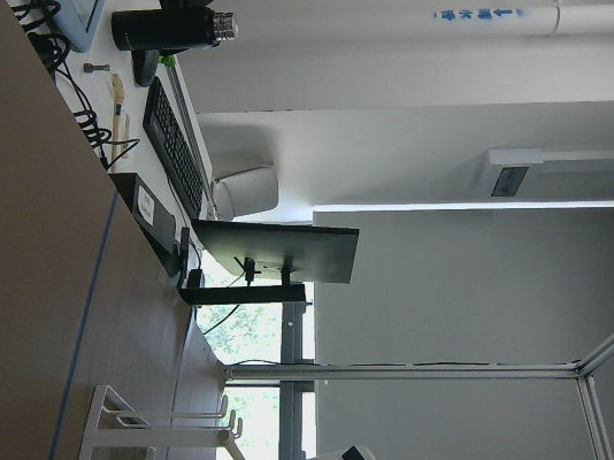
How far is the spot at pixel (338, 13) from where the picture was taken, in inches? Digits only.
97.5
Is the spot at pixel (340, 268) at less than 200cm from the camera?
Yes.
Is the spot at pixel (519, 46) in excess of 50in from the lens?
Yes.
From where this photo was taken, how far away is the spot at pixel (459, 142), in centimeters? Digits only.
251.1
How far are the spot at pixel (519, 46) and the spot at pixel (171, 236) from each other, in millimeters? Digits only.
1976
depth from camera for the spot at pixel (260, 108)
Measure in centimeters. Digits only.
235.1
